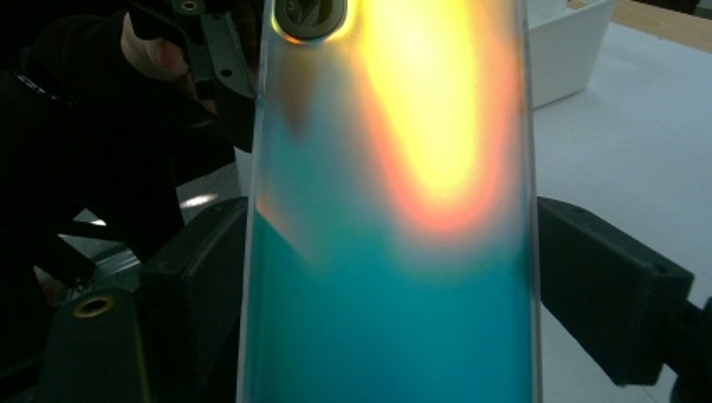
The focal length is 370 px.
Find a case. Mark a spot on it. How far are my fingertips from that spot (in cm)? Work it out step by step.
Where the fingertips would meet: at (384, 222), depth ≈ 11.2 cm
Case: at (395, 234), depth ≈ 7.7 cm
Ahead = object depth - fingertip depth = 7.7 - 11.2 = -3.5 cm
Right of the fingertips ≈ 0.0 cm
Down from the fingertips ≈ 0.0 cm
Straight-line distance = √(ahead² + right² + down²) = √((-3.5)² + 0.0² + 0.0²) = 3.5 cm
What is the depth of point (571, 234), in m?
0.08
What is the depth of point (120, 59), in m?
0.25
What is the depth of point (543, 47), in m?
0.32
